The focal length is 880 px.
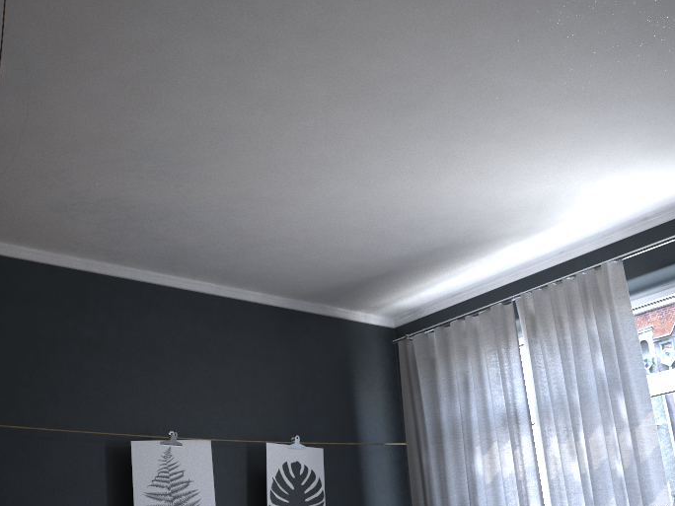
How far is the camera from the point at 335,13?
280 cm

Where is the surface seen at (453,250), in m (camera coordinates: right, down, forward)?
(0.62, -0.01, 4.76)

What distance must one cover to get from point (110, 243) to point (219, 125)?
124 centimetres

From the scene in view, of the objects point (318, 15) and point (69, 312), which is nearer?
point (318, 15)

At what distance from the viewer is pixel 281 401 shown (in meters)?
5.03

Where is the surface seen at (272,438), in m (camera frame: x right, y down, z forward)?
(-0.37, 1.05, 4.90)

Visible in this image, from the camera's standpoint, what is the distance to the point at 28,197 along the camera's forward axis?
12.4ft

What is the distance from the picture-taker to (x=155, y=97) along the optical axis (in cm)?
315

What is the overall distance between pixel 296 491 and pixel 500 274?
5.68ft

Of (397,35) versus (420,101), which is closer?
(397,35)

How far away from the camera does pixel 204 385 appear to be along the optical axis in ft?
15.5

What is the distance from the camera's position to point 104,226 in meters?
4.12

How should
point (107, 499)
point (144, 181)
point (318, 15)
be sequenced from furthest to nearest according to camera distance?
point (107, 499) > point (144, 181) > point (318, 15)

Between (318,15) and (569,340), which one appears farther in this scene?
(569,340)

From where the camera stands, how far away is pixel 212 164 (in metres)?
3.65

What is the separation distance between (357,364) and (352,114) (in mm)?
2479

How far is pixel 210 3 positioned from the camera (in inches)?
106

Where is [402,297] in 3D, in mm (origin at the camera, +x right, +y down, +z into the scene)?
(399, 276, 5435)

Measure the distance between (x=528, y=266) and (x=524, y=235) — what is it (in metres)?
0.47

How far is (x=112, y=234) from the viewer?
4215 millimetres

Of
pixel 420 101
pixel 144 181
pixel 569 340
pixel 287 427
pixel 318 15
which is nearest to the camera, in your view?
pixel 318 15

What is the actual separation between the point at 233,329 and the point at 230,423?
1.80 ft

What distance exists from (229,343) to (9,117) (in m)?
2.10
